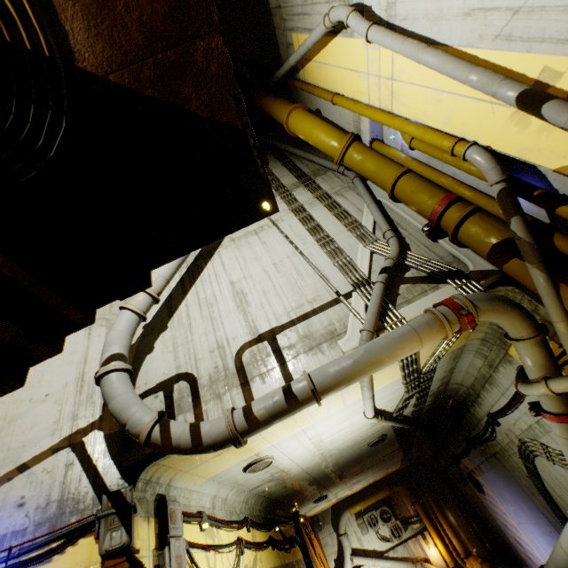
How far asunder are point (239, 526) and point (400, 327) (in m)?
7.54

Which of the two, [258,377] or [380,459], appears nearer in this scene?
[258,377]

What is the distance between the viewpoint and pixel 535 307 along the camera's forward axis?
540 cm

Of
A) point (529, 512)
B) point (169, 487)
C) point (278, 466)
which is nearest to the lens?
point (169, 487)

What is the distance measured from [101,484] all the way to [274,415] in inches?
133

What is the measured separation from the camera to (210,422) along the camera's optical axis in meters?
4.82

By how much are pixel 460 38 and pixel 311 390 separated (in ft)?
19.9

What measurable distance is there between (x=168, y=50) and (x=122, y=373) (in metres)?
5.22

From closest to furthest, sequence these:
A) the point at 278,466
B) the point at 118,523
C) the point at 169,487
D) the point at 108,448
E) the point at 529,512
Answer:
the point at 118,523 < the point at 108,448 < the point at 169,487 < the point at 278,466 < the point at 529,512

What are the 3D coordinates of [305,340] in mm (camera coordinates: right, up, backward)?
(460, -1193, -6012)

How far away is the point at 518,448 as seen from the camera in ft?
25.8

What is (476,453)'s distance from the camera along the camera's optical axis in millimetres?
10805

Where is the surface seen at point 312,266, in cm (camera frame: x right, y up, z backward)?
(73, 44, -716)

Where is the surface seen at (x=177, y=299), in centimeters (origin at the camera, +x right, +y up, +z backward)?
(-297, -43, -789)

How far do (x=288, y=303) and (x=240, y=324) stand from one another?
1257 millimetres

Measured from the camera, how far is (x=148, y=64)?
2543 mm

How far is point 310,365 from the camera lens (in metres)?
5.62

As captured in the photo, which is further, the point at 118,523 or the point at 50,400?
the point at 50,400

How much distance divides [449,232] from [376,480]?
18.7 meters

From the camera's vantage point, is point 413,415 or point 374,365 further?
point 413,415

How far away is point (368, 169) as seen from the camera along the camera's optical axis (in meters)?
8.05

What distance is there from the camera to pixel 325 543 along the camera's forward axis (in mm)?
17328

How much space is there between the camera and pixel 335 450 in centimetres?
961
